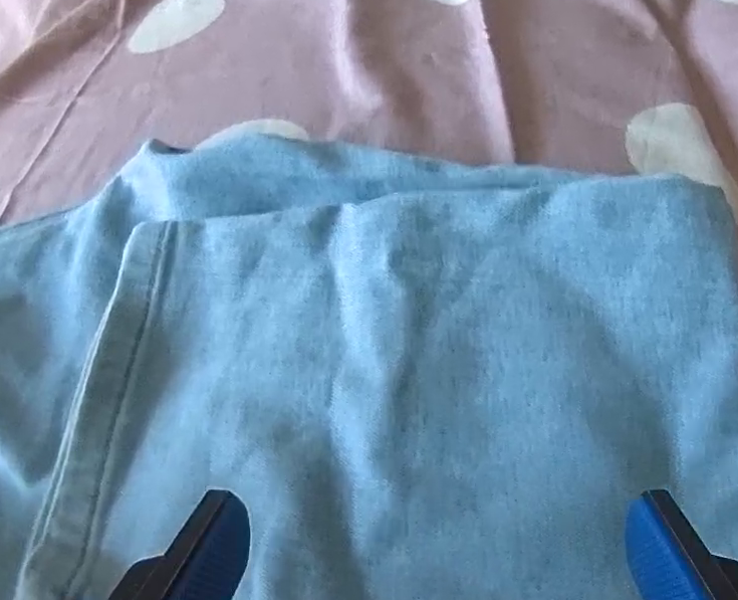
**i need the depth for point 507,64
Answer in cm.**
Roughly 27 cm from the viewpoint.

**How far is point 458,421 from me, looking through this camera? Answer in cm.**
Depth: 16 cm.

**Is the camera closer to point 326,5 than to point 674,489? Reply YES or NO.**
NO

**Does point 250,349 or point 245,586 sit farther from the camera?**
Point 250,349 is deeper.

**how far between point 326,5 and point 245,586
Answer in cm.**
I'd say 30 cm.

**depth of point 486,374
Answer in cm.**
It's 17 cm away.

